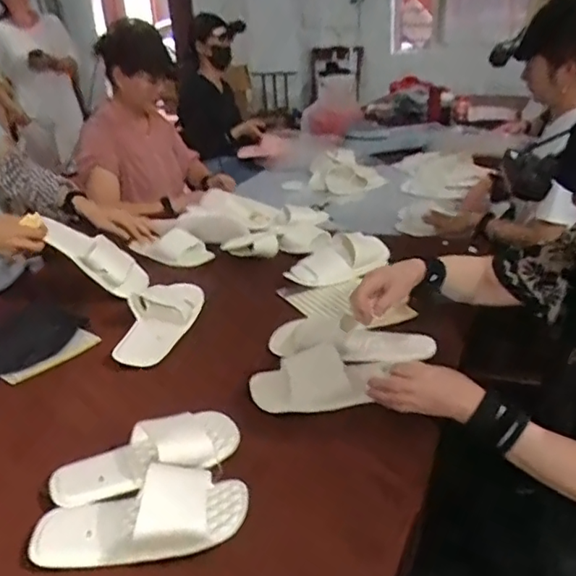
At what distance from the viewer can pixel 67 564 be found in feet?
2.017

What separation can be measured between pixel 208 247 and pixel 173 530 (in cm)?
83.9

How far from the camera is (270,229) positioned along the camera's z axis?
1507 millimetres

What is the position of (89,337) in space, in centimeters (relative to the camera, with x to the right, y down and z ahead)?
(-36.2, 9.0, 104.1)

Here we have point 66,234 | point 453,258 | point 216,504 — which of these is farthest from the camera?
point 66,234

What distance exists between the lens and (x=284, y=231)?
54.87 inches

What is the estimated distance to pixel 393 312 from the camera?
1072mm

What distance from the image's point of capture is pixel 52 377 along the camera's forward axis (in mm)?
957

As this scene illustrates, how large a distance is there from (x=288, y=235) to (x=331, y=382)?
60.5cm

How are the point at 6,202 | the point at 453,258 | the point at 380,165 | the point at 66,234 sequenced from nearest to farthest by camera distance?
the point at 453,258
the point at 66,234
the point at 6,202
the point at 380,165

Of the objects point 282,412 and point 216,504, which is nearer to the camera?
point 216,504

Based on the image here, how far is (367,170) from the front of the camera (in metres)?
2.361

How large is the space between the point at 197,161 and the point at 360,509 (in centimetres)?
162.7

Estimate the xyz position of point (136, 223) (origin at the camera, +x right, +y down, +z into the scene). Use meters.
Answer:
(-0.361, -0.154, 1.360)

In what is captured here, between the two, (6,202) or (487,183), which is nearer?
(6,202)

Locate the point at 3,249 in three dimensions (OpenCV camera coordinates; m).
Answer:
(-0.569, -0.077, 1.141)

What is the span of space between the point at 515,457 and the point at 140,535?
0.477 m

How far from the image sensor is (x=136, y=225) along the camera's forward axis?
135.8 cm

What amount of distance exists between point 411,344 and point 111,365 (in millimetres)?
505

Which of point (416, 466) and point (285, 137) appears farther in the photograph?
point (285, 137)

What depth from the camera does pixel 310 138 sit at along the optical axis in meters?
2.572

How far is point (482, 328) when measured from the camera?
1.063 m

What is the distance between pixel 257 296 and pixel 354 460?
1.527 feet
